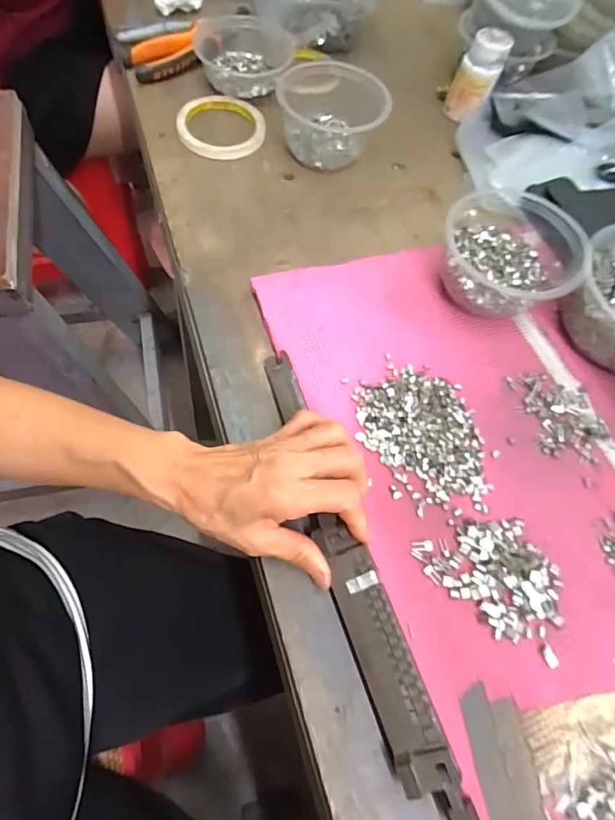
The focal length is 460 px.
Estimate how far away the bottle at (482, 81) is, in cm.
53.0
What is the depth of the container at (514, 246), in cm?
40.6
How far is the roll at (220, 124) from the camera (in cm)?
51.4
